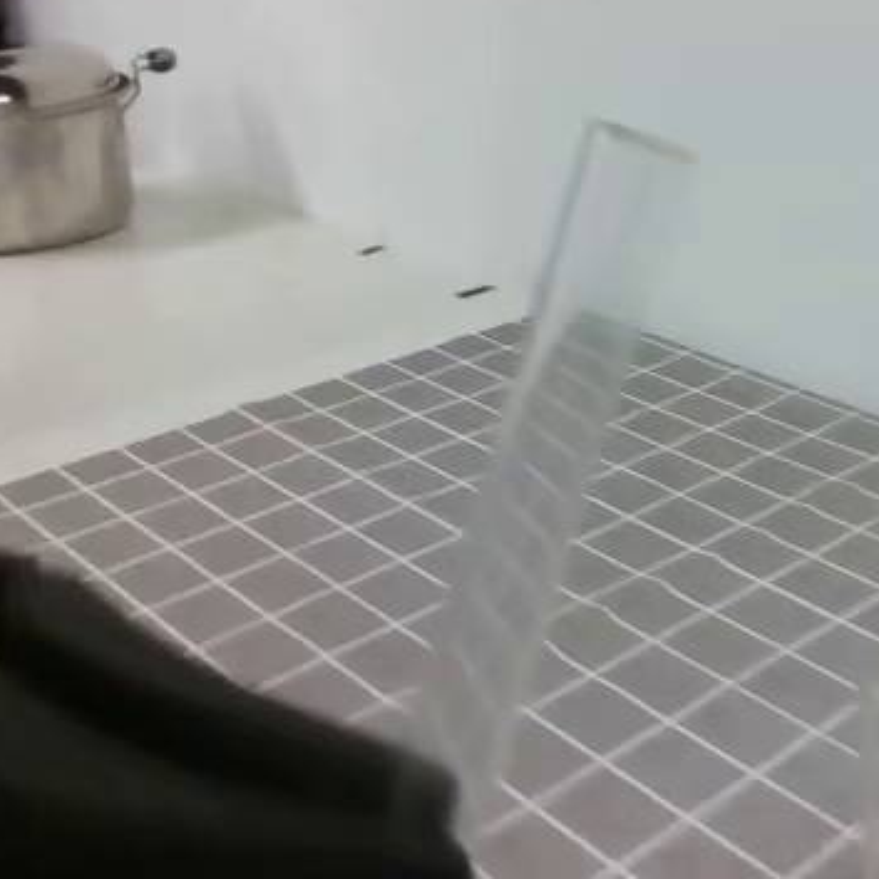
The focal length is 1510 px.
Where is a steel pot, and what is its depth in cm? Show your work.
Pixel: (16, 132)
Edges: (15, 50), (40, 248)
Size in pixels = √((40 − 15)² + (248 − 50)²) = 200 px
True size ≈ 17.5 cm
Distance from the camera = focal length × true size ÷ size in pixels = 1510 × 17.5 ÷ 200 = 132.1 cm
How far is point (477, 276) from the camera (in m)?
1.22
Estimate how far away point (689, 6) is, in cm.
98.5
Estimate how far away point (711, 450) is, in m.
0.89
